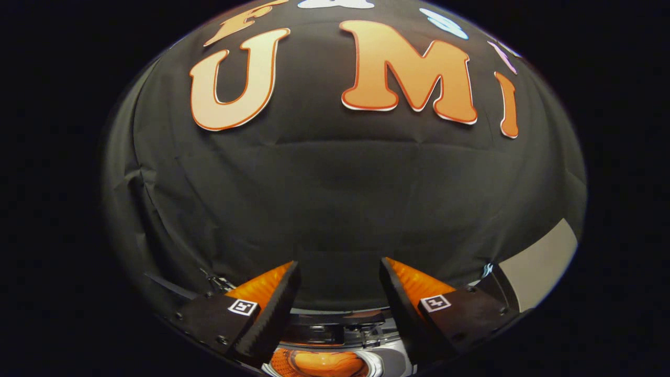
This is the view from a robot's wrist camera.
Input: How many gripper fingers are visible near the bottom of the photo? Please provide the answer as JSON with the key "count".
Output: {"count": 2}
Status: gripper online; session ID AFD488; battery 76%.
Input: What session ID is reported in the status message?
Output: Session ID AFD488.
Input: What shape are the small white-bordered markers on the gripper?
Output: The markers are roughly square.
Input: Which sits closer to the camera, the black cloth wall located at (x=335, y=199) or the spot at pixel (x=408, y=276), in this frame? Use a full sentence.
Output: Of the black cloth wall located at (x=335, y=199) and the spot at pixel (x=408, y=276), the lower depth value goes to the spot at pixel (x=408, y=276).
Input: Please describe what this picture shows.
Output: The picture shows a wide-angle view of a two-fingered gripper in front of a dark, creased surface bearing large orange letters and partly visible letters in other colours.
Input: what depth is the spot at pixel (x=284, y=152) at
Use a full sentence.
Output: The z-distance from the camera to the spot at pixel (x=284, y=152) is 40.0 centimeters.
